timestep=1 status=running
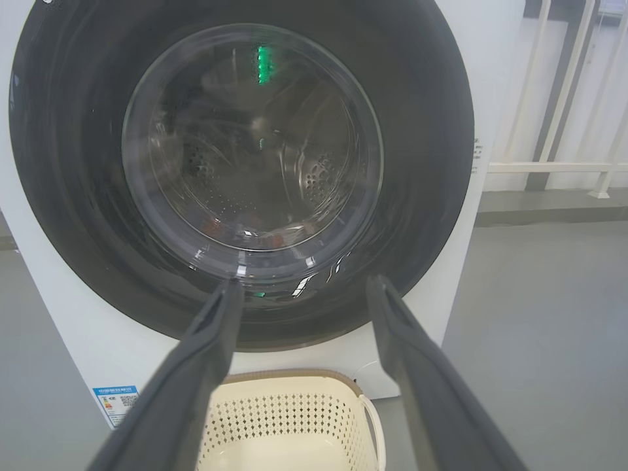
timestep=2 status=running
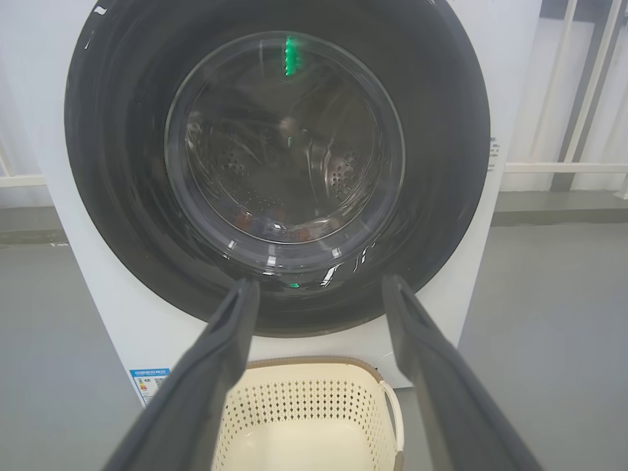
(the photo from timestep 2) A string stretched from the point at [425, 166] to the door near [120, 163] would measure 13.7 in.
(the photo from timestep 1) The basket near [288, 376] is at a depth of 19.8 in.
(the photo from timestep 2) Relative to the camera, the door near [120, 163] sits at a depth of 14.1 in.
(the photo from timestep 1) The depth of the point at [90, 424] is 21.9 in.
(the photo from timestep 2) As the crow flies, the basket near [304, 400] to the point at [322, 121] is 17.8 in.
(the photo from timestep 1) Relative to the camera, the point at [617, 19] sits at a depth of 38.2 in.
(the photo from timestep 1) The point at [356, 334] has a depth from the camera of 19.6 in.
